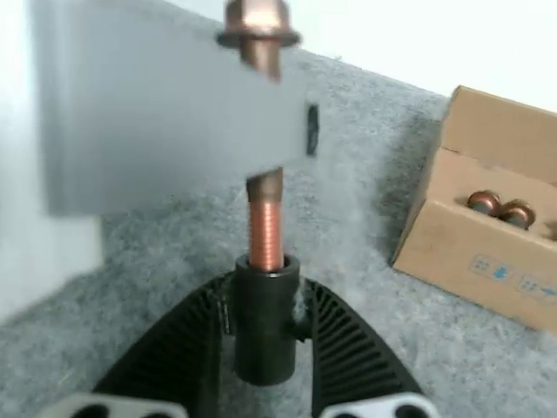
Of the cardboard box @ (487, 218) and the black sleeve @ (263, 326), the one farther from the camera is the cardboard box.
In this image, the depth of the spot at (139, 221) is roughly 21.7 cm.
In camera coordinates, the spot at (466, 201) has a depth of 26.7 cm.
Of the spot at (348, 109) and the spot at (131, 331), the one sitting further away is the spot at (348, 109).
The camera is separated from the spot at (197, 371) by 8.5 cm.
